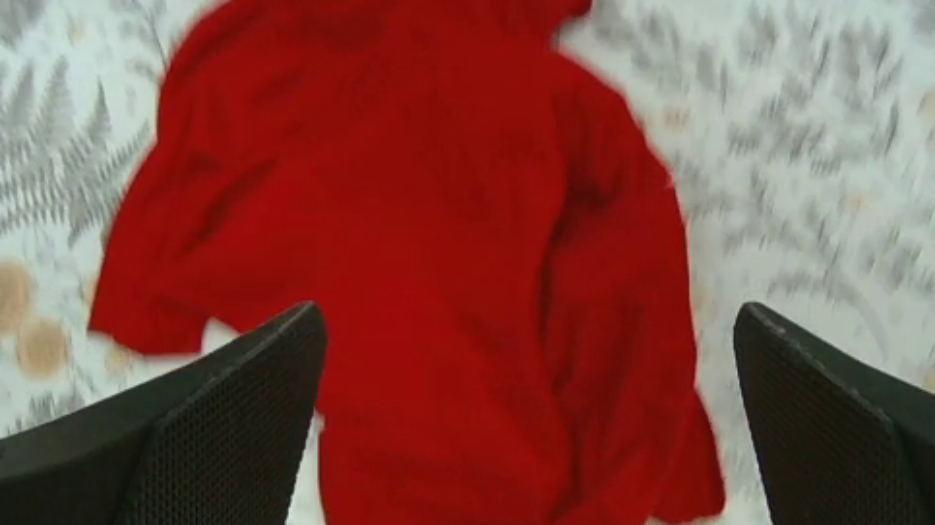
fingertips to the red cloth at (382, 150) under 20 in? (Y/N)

Y

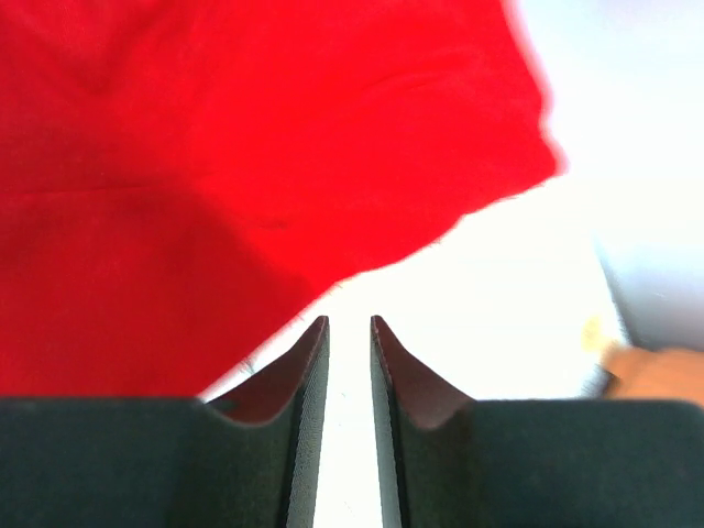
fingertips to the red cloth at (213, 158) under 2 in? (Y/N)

N

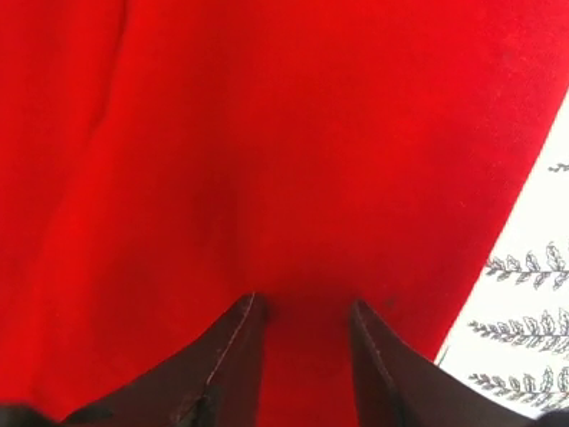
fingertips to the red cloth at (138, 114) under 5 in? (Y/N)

Y

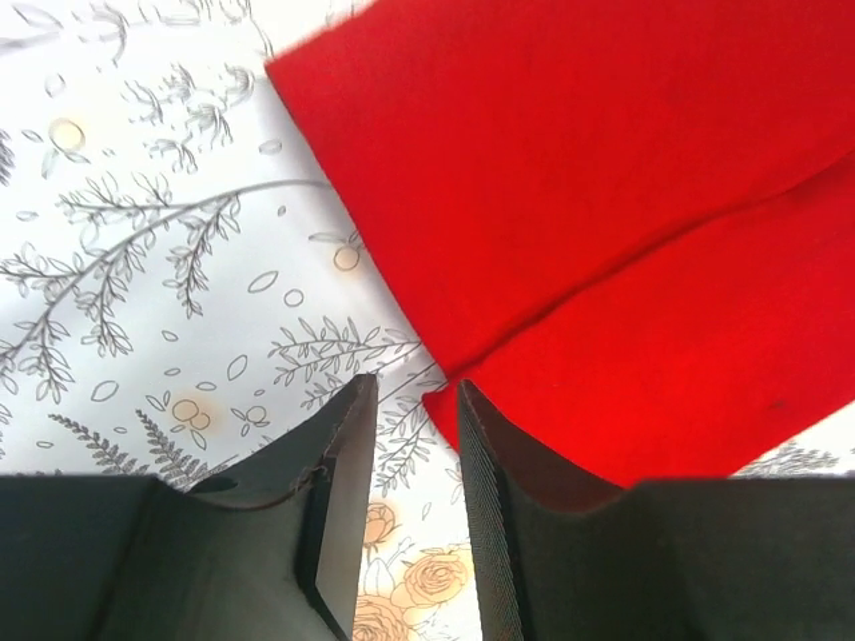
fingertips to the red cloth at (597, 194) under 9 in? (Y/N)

Y

